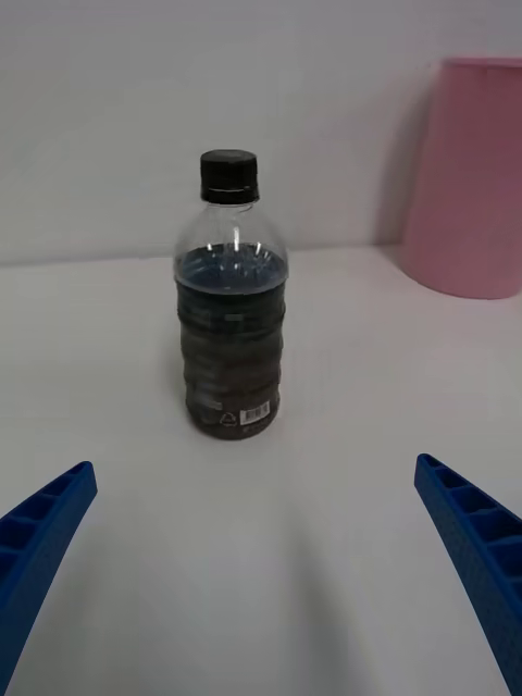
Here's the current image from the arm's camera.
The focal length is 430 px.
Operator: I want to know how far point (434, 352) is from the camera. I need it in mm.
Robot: ~396 mm
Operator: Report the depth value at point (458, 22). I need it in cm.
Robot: ~46.1 cm
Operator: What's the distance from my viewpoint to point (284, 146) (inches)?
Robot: ~19.9 in
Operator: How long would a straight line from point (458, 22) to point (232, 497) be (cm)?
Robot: ~54.2 cm
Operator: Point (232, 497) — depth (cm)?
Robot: ~26.0 cm
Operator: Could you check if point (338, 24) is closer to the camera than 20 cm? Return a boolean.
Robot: False
